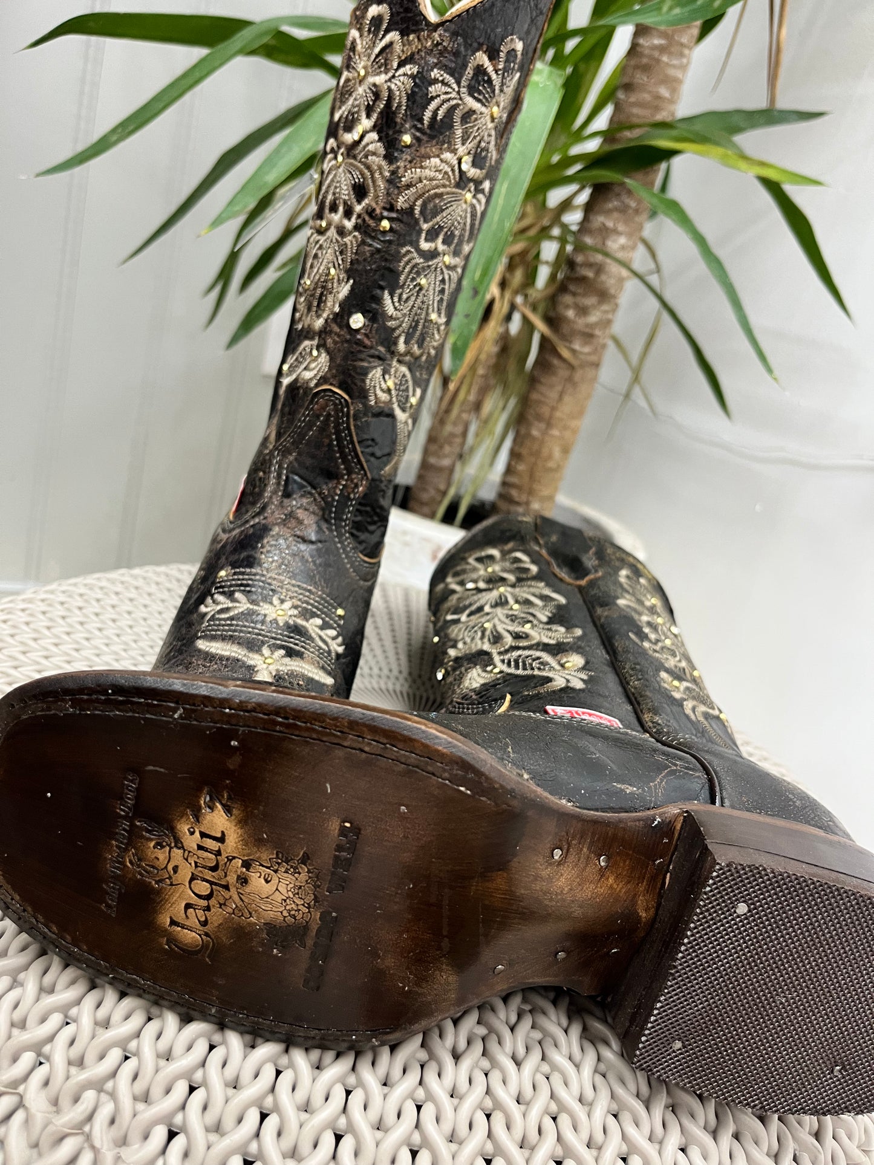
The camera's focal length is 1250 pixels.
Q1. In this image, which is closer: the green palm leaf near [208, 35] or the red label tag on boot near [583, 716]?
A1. The closer one is the red label tag on boot.

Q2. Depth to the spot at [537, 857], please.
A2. The spot at [537, 857] sits about 44.9 centimeters away.

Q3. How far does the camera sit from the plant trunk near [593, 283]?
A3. The plant trunk near [593, 283] sits about 94.0 centimeters away.

